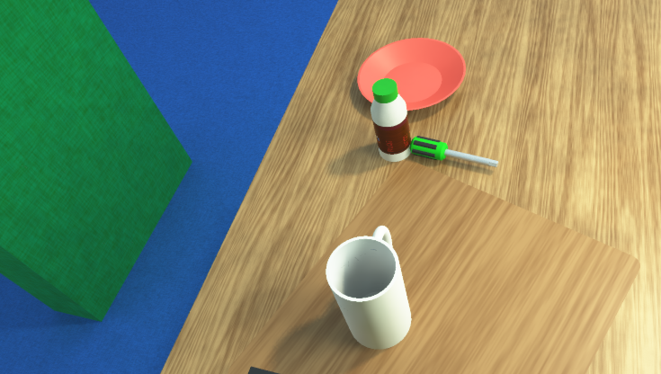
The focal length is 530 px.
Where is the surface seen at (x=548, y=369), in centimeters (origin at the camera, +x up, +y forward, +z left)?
(-17.6, 50.6, -21.0)

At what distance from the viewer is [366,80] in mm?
795

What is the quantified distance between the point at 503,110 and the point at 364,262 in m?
0.326

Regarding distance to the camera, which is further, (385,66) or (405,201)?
(385,66)

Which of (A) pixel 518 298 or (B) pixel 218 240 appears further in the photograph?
(B) pixel 218 240

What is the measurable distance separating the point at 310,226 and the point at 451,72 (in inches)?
12.27

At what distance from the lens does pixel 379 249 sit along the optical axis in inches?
20.30

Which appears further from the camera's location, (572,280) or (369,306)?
(572,280)

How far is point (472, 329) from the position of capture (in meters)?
0.546

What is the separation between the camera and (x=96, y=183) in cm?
169.7

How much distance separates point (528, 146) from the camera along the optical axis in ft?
2.216

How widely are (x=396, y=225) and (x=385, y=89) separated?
0.535 feet

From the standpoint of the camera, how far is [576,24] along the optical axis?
0.796 metres

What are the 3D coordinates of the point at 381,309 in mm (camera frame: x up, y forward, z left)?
(-113, 486, -47)

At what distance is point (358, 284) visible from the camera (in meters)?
0.569

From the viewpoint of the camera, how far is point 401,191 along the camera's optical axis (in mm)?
674

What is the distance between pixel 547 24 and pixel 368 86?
29.4 cm
